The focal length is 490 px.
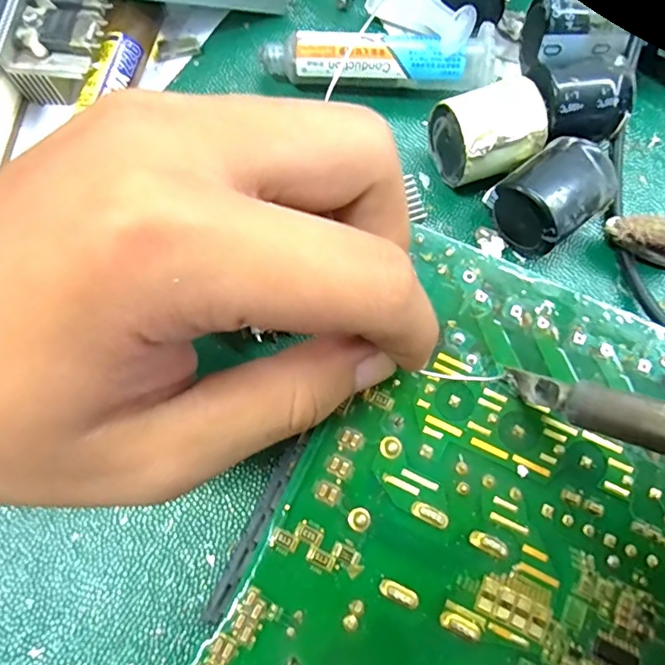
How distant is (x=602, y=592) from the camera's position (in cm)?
11.8

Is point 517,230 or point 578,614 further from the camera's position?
point 517,230

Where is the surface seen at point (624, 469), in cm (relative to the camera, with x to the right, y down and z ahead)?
(7.6, 3.6, 12.8)

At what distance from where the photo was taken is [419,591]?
0.388 feet

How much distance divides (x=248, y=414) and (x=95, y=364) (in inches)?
1.30

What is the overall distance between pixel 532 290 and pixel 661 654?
0.094 m

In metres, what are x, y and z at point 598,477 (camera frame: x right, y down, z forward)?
(0.070, 0.038, 0.127)

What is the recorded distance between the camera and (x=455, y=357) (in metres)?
0.137

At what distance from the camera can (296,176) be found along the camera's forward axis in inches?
3.63

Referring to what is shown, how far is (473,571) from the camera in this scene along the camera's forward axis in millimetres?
120

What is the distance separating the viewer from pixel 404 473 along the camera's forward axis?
0.127m

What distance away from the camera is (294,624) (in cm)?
11.6

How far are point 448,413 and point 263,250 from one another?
0.079 m

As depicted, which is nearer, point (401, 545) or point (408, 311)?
point (408, 311)

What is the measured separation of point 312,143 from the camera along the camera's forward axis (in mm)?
90

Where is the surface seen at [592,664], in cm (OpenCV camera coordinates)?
(6.0, 7.7, 11.3)

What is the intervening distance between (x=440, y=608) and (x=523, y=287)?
0.293ft

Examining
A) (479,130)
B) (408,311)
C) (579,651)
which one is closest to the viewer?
(408,311)

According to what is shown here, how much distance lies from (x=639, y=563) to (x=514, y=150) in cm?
13.3

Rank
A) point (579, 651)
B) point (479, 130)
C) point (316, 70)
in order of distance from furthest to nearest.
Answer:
point (316, 70), point (479, 130), point (579, 651)

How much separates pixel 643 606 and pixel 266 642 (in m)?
0.091

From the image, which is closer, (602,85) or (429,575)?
(429,575)

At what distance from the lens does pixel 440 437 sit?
0.427 feet
